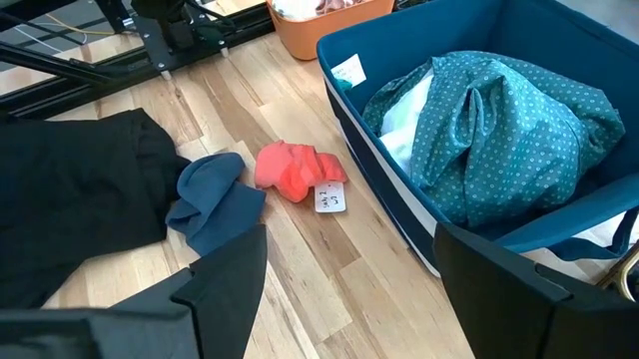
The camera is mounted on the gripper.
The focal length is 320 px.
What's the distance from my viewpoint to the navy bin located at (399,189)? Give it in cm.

27.1

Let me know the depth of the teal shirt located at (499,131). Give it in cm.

29.3

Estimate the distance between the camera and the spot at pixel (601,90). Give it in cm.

34.2

